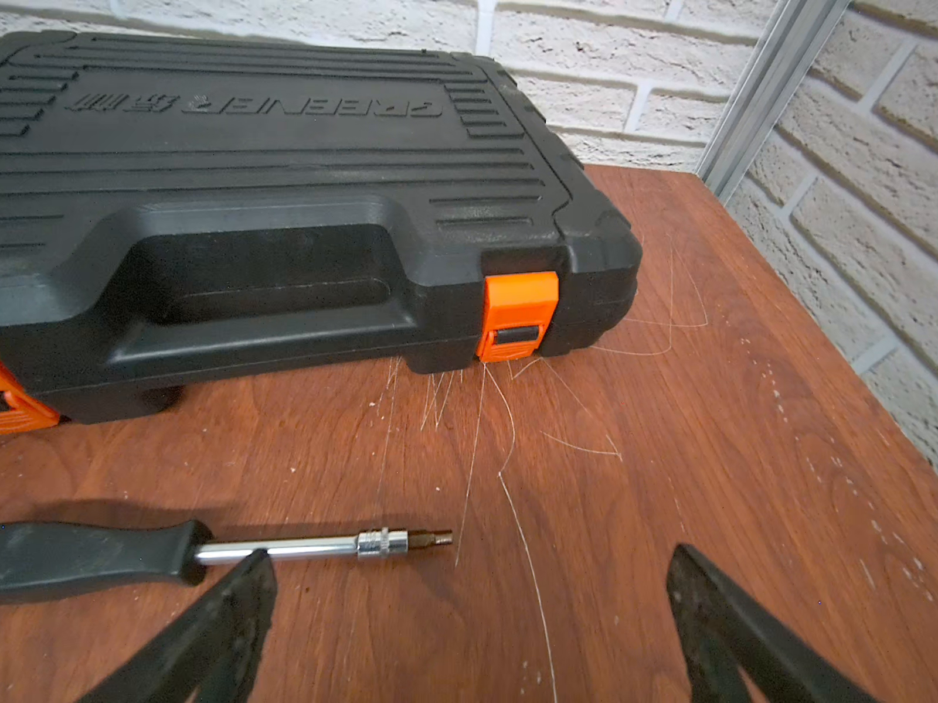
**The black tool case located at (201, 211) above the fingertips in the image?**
Yes.

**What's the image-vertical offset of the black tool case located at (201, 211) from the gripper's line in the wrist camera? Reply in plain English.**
Offset is 62mm up.

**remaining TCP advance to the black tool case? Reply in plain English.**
101mm ahead.

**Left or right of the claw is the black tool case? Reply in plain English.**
Left for the black tool case.

